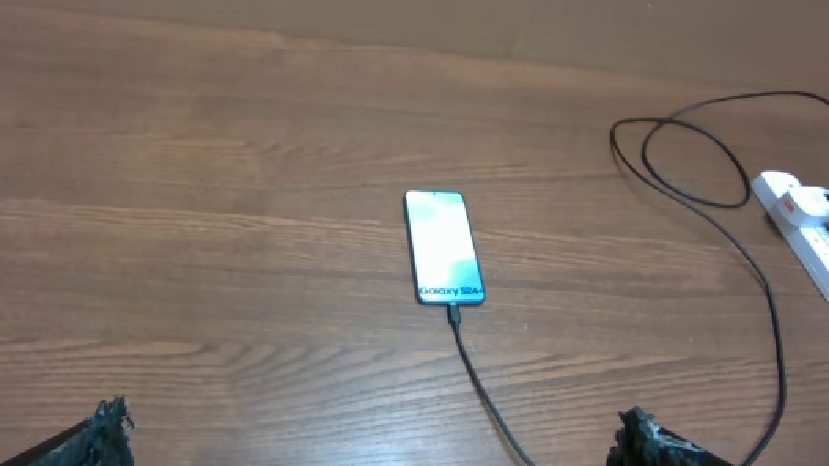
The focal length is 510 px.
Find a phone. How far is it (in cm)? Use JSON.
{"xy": [444, 252], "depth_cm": 58.2}
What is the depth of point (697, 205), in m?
0.706
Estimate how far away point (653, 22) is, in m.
0.816
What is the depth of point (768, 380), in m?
0.556
